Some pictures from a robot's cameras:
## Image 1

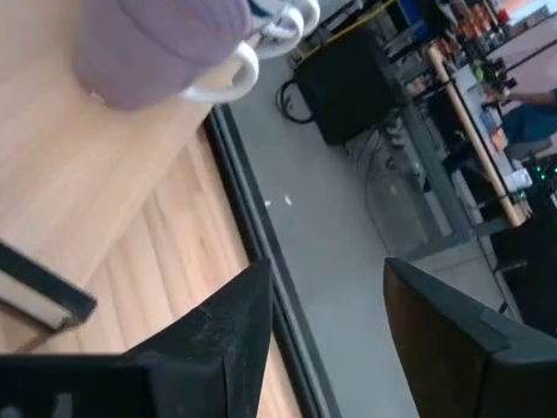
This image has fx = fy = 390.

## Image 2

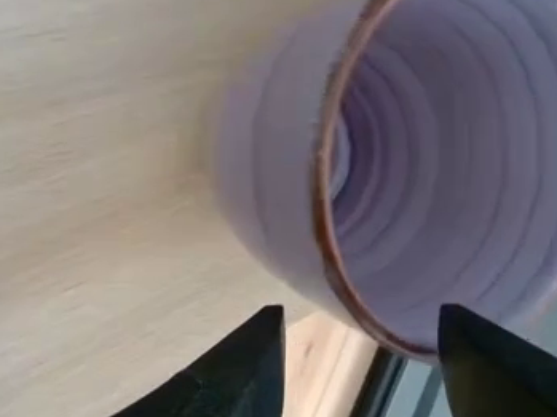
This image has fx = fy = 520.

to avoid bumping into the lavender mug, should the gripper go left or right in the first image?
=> right
